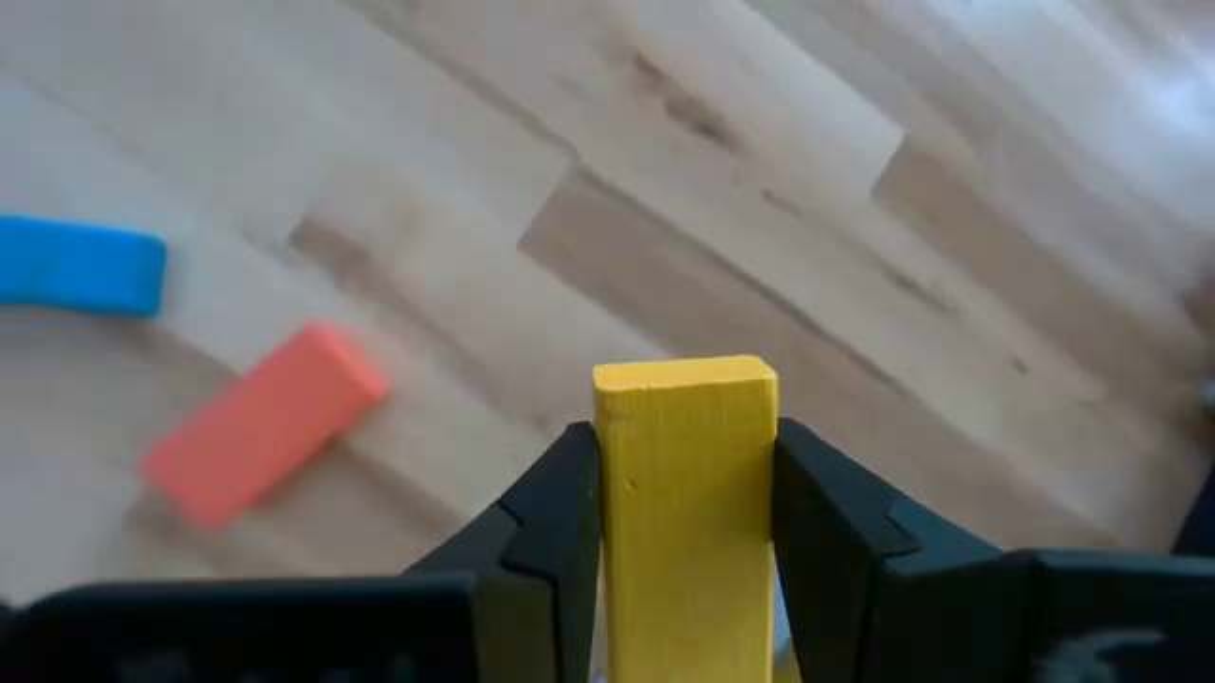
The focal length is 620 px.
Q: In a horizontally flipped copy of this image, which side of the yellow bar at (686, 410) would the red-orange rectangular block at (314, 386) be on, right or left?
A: right
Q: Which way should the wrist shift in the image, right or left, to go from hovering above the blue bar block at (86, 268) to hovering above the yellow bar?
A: right
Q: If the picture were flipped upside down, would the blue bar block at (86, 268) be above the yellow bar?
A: no
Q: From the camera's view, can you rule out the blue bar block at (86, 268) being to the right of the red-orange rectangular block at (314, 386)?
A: yes
